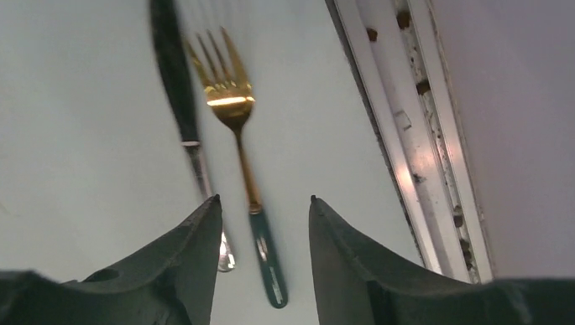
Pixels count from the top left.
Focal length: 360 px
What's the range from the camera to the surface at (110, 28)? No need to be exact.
179 mm.
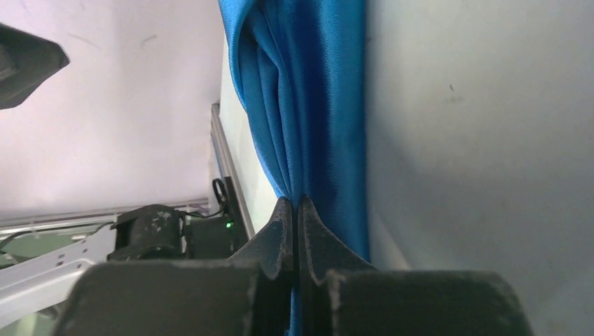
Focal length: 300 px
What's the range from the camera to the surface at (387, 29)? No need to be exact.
131 mm.
